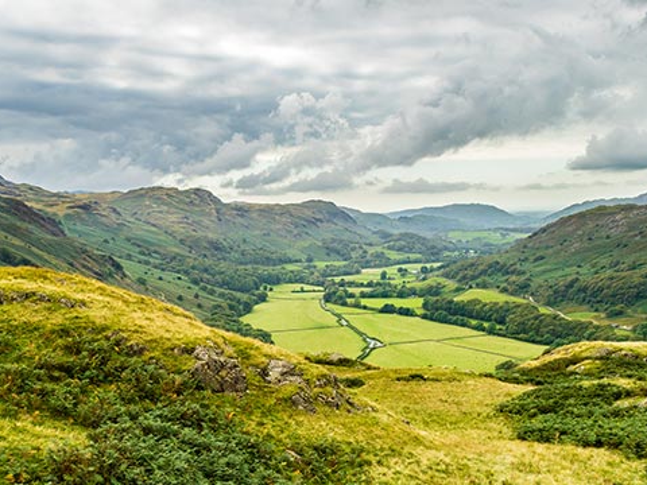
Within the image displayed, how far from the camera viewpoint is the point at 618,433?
1371 inches

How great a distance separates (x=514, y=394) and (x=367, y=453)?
33.0 metres

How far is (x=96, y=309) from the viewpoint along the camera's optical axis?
35265mm

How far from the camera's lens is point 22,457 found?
17.0m

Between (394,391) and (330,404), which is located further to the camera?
(394,391)

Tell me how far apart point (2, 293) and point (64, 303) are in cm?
451

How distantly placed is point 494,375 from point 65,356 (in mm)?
62707

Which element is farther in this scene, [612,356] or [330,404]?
[612,356]

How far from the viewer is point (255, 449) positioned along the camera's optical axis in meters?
24.8

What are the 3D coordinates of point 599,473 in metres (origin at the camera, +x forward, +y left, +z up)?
(28.90, -15.99, -13.60)

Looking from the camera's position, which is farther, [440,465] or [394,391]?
[394,391]

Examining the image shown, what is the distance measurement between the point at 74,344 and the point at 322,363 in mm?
52559

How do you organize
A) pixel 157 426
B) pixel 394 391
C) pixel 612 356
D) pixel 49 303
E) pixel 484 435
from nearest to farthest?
pixel 157 426, pixel 49 303, pixel 484 435, pixel 394 391, pixel 612 356

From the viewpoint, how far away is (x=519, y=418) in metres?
44.8

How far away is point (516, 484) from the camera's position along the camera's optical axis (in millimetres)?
26386

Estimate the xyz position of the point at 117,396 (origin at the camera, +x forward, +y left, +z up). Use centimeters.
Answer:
(2520, 1174, -879)

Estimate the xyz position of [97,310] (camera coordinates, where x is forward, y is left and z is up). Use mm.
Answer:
(34858, 17900, -5401)

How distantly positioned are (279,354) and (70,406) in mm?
18778

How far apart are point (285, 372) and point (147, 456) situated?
1671cm

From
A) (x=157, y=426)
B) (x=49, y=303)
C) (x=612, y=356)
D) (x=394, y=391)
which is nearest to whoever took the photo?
(x=157, y=426)

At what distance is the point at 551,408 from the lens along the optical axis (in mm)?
45980

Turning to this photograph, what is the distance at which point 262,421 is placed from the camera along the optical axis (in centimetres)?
2855

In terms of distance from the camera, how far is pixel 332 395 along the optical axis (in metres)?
35.9
